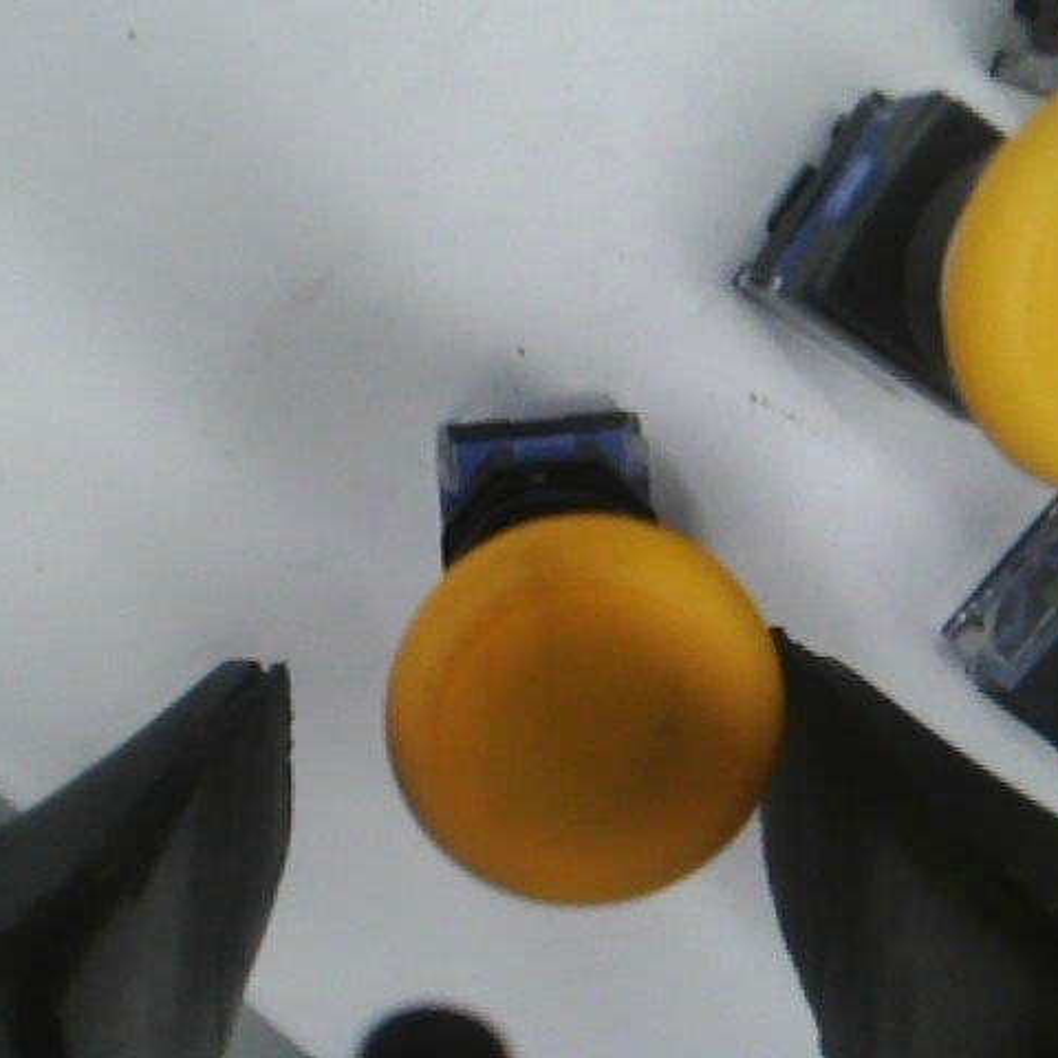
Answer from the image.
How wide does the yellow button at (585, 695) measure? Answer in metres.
Probably around 0.038 metres.
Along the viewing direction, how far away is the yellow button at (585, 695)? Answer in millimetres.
101 millimetres, roughly.
